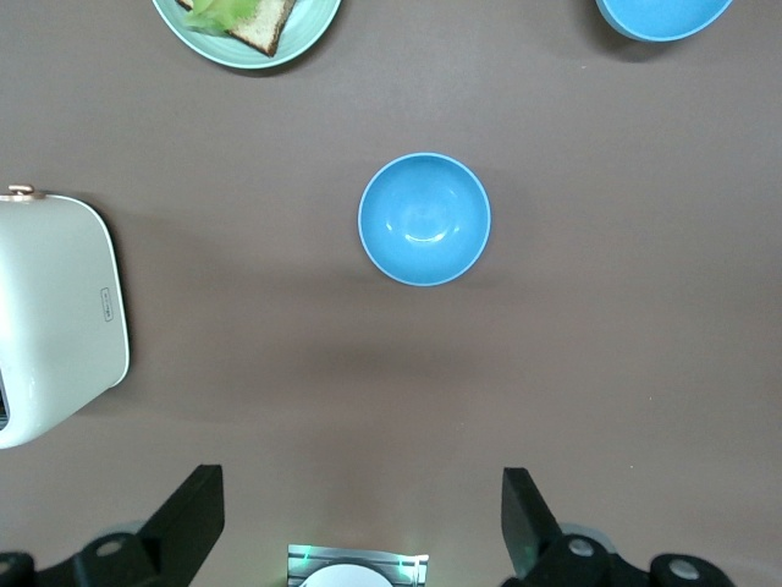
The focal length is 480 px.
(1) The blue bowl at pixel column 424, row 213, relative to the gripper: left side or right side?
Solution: Confirmed: right.
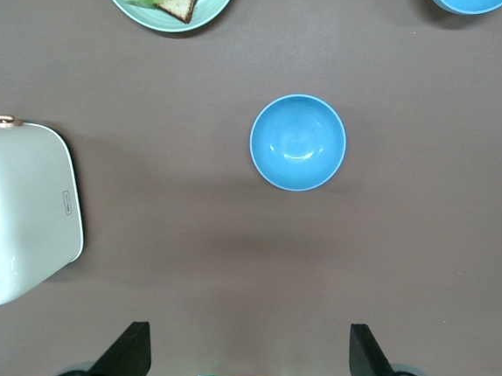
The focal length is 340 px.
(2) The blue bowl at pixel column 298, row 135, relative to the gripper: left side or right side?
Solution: Confirmed: right.
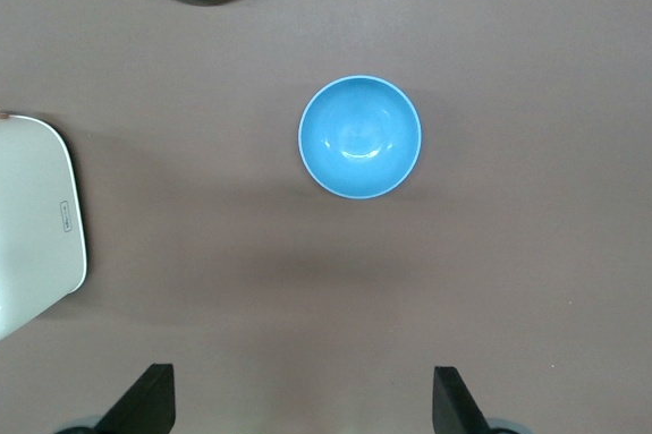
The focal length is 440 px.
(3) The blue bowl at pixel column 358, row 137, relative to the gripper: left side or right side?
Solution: Confirmed: right.
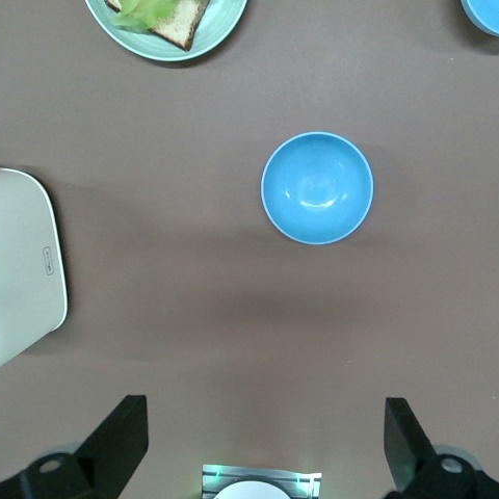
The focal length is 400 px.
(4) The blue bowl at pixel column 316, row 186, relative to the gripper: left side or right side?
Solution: Confirmed: right.
